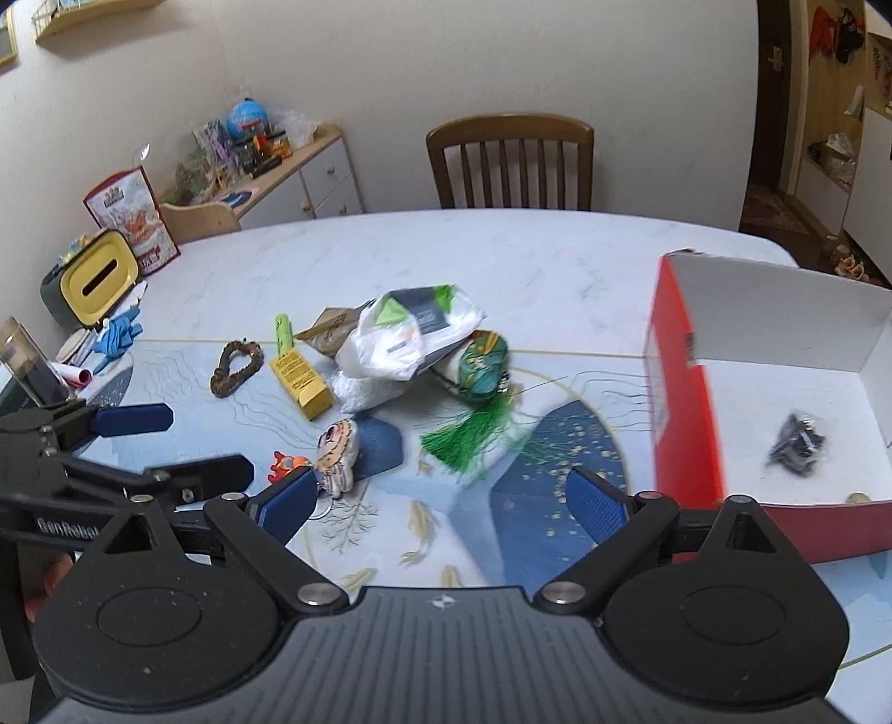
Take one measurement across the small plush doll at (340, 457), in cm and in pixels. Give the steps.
Real size ≈ 2.9 cm
Endpoints: (318, 456), (356, 459)
Size in the image = √((356 − 318)² + (459 − 456)²) = 38 px
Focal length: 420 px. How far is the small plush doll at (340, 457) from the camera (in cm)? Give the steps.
Distance from the camera = focal length × real size / size in the image = 420 × 2.9 / 38 = 32.1 cm
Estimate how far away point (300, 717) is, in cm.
3.2
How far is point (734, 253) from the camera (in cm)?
44.8
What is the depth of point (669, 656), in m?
0.04
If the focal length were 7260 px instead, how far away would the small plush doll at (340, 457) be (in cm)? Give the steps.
Distance from the camera = focal length × real size / size in the image = 7260 × 2.9 / 38 = 554.1 cm
